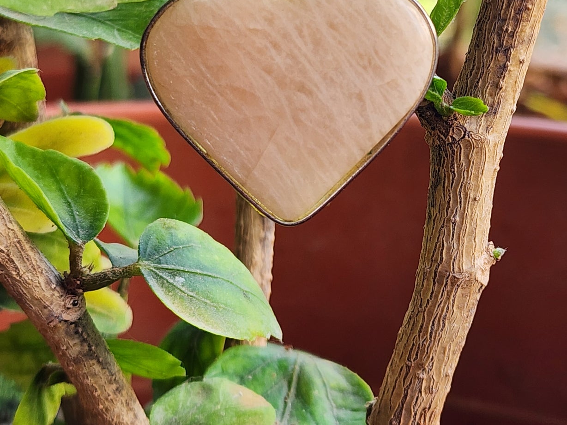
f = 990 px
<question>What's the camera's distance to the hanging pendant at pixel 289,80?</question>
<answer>~12.0 centimetres</answer>
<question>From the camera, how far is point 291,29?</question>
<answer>~11.9 centimetres</answer>
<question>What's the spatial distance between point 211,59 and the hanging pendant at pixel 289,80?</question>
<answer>~1.0 centimetres</answer>
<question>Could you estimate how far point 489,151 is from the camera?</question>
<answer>~12.2 centimetres</answer>
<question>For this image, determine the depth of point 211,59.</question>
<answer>~12.0 centimetres</answer>
